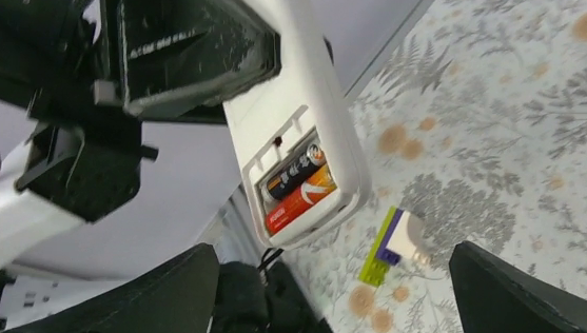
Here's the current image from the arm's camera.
the camera and the spot at 114,272 less than 660 millimetres apart? Yes or no? no
What's the z-distance of the spot at 395,35 from the camera? A rough figure will do. Write numbers in words. seven hundred twenty millimetres
Is the spot at 271,123 in front of the spot at 65,33, as seen from the camera? Yes or no? yes
I'd like to know how much farther the spot at 140,209 is than the spot at 368,114 from where the camera is. A rough figure will do. Write numbers in words. one hundred twenty-two millimetres
How much distance separates the camera from the spot at 482,308? A rough figure will do. Write numbers in words. one hundred eleven millimetres
distance the spot at 271,123 and the spot at 368,114
A rough figure will do. Write numbers in words. five hundred thirty-four millimetres
